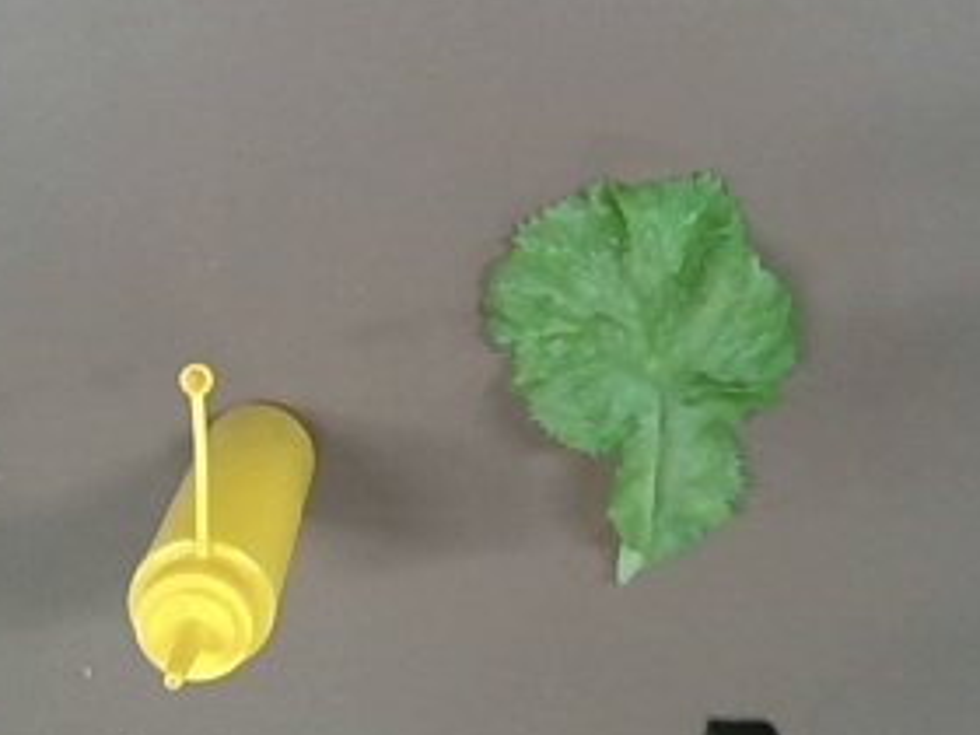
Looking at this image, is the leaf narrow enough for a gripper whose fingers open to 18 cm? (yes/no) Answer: yes
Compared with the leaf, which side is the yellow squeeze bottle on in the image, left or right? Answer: left
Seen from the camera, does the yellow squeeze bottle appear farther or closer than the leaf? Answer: closer
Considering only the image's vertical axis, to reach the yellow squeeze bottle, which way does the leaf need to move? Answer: down
